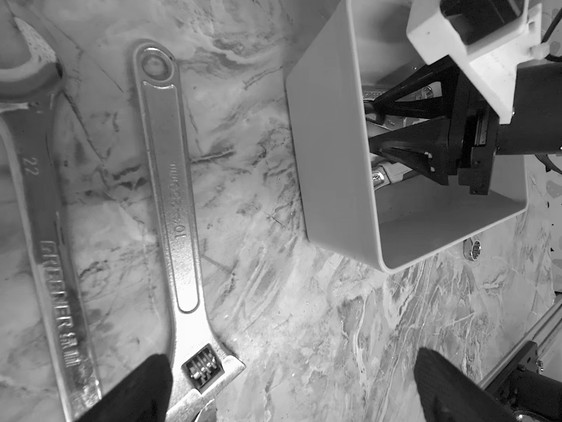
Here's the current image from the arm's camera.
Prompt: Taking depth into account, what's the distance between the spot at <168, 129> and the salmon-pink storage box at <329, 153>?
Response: Just about 0.102 m.

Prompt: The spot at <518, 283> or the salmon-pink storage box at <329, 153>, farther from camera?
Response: That's the spot at <518, 283>.

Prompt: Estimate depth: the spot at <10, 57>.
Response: I'd estimate 0.140 m.

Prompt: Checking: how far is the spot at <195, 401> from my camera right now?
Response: Approximately 0.169 m.

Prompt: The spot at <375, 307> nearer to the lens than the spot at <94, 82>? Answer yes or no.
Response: no

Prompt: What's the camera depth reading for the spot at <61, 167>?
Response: About 0.149 m.

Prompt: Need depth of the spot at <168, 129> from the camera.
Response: I'd estimate 0.168 m.

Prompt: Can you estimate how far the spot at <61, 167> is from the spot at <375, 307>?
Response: Approximately 0.270 m.

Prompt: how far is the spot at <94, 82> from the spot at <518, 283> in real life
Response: ~0.628 m

